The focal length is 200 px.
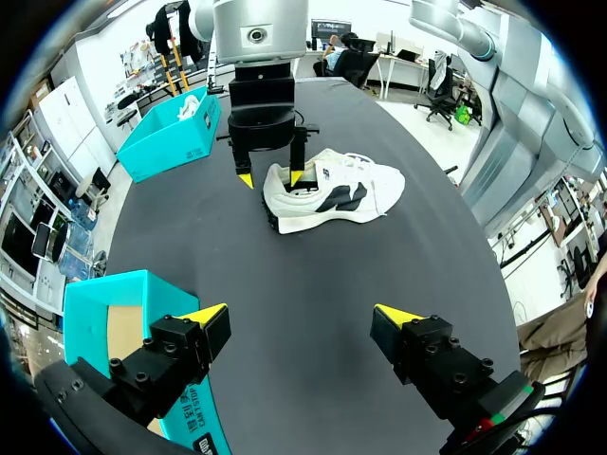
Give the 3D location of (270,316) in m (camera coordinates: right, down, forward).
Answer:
(-0.049, 0.132, 0.294)

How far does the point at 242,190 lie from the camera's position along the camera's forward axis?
432mm

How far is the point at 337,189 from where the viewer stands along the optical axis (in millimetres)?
320

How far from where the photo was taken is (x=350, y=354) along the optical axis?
257 mm

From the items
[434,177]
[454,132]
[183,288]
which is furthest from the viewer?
[454,132]

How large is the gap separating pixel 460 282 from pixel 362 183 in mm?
283

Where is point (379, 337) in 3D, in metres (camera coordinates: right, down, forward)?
(0.043, 0.058, 0.093)

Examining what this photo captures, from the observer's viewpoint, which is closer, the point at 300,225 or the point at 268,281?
the point at 268,281

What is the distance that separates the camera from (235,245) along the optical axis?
361 mm

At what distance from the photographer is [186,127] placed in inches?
16.27

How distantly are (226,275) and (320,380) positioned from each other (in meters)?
0.23

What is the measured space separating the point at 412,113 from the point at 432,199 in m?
2.72

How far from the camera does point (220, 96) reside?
0.81 m

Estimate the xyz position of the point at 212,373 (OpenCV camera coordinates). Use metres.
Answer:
(-0.144, 0.228, 0.241)

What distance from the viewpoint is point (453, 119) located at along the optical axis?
226.1cm

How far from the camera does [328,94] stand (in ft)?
2.38

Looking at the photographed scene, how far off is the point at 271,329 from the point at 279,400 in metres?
0.12

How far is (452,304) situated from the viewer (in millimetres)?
278

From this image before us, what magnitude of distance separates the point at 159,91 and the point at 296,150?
3.48 metres

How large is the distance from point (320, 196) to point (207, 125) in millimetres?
469

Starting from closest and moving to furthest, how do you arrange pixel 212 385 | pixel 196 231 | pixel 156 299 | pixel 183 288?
pixel 156 299
pixel 212 385
pixel 183 288
pixel 196 231

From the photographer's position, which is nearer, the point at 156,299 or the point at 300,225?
the point at 156,299
